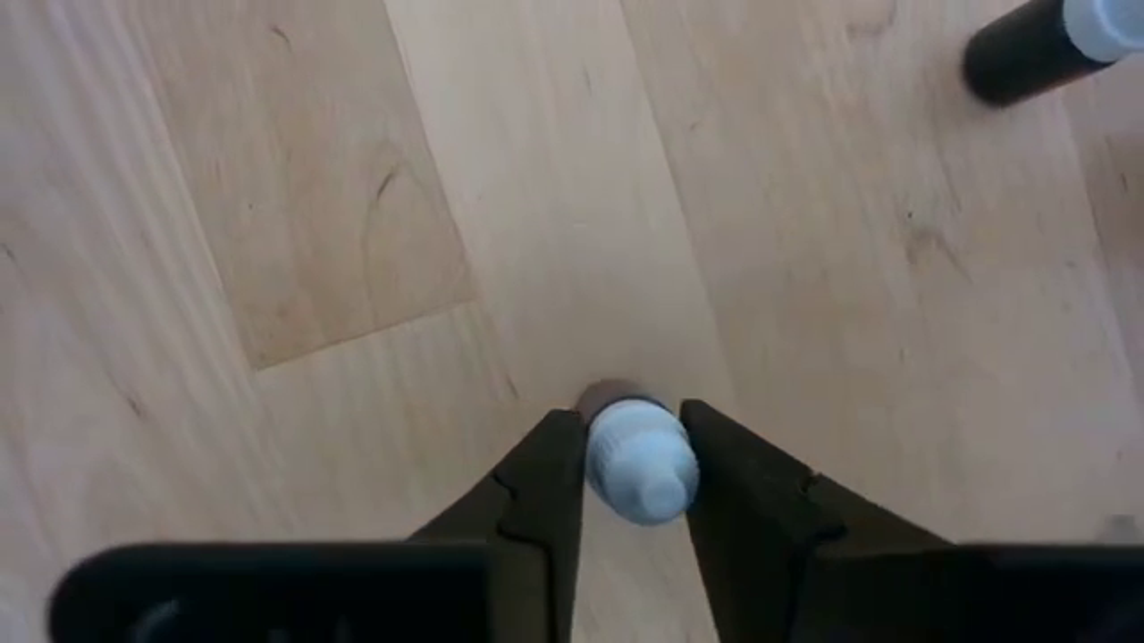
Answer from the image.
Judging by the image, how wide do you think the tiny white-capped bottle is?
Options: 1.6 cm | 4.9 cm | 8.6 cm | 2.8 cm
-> 1.6 cm
